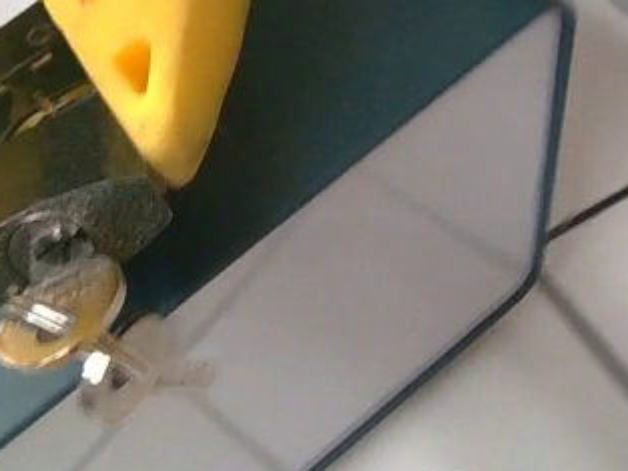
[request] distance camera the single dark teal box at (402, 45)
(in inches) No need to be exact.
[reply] 6in
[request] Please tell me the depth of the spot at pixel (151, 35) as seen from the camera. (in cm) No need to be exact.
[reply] 10cm
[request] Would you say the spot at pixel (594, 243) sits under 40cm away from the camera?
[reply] yes
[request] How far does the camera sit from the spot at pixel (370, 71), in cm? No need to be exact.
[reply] 15cm
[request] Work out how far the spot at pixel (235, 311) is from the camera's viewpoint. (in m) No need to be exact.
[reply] 0.14m
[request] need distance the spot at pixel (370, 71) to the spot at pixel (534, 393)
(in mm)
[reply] 138mm
